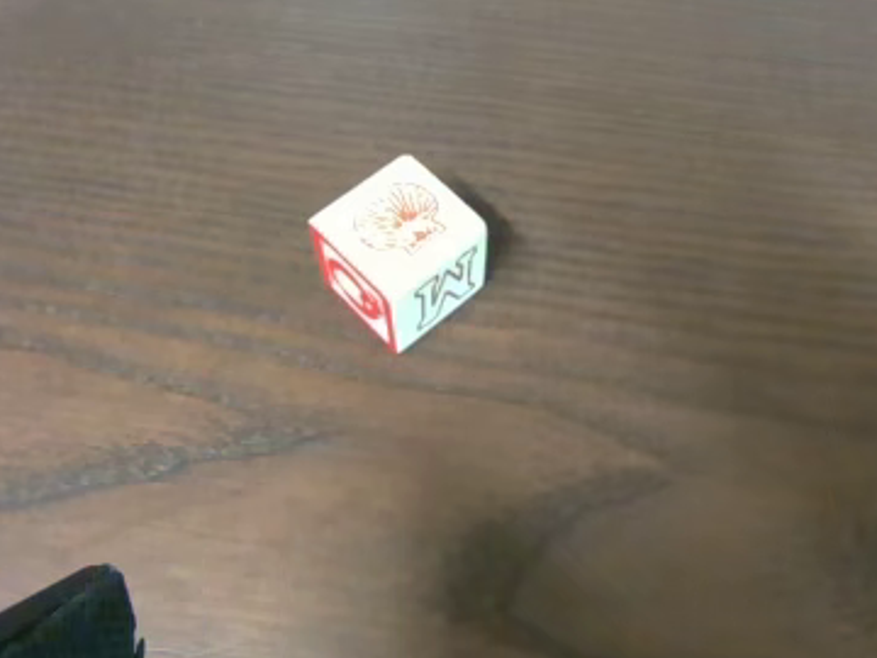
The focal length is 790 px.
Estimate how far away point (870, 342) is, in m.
0.210
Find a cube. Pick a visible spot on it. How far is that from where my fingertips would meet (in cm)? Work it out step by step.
Where the fingertips would meet: at (504, 626), depth ≈ 9.5 cm
Cube: at (398, 232), depth ≈ 18.2 cm
Ahead = object depth - fingertip depth = 18.2 - 9.5 = 8.7 cm
Right of the fingertips ≈ -2.5 cm
Down from the fingertips ≈ -5.8 cm
Distance = √(ahead² + right² + down²) = √(8.7² + (-2.5)² + (-5.8)²) = 10.8 cm
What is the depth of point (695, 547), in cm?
18.3
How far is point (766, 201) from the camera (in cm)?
22.9
